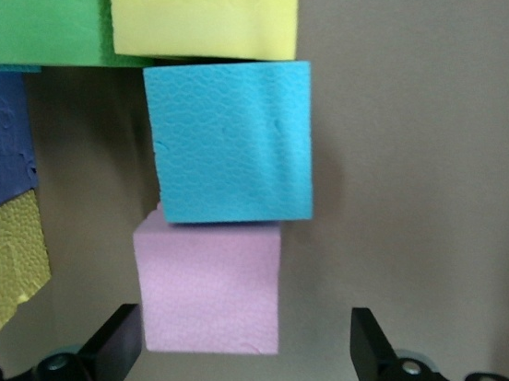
Which direction, right or left, would a robot push the green block at 41,16 to get it to the light blue block at 232,143? right
Seen in the photo, is the purple block at 3,158 positioned left or right of the yellow block at 179,11? left
With the green block at 41,16 as the goal, is the required motion of the pink block at 207,276 to the left or to the right in the image? left
Is the purple block at 3,158 located up or down from the green block at 41,16, as seen in the picture? down
